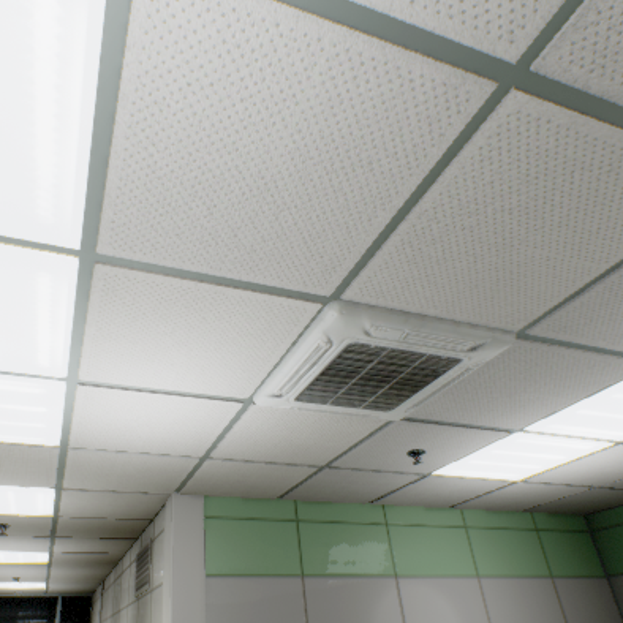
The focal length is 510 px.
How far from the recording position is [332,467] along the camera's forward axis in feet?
13.4

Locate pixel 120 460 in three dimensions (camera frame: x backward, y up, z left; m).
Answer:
(-3.48, -1.11, 1.41)

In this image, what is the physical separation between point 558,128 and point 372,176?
20.8 inches

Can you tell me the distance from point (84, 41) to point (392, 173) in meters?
0.94

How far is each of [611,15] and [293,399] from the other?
6.54 feet

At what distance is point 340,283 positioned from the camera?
213 centimetres

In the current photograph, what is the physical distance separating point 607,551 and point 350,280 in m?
5.89

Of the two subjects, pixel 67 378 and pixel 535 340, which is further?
pixel 535 340

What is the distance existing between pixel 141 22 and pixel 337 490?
4.19m

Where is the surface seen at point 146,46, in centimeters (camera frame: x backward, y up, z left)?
(-126, 63, 41)

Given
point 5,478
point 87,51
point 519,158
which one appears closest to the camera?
point 87,51

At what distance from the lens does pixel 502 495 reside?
5270 millimetres

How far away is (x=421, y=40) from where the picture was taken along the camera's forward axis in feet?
4.55

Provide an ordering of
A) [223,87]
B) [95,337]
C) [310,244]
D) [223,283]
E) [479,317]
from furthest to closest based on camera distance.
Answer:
[479,317] → [95,337] → [223,283] → [310,244] → [223,87]

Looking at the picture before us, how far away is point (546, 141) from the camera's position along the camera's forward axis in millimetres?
1690

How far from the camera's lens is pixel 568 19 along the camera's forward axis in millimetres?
1418

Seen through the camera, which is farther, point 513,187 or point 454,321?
point 454,321

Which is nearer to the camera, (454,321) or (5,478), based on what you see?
(454,321)

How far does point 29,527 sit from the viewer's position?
15.8ft

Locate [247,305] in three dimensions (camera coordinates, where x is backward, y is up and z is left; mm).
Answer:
(-2145, 15, 282)

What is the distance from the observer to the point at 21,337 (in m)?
2.11

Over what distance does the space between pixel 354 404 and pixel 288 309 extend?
98cm

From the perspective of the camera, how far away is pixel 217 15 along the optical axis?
1.23 m
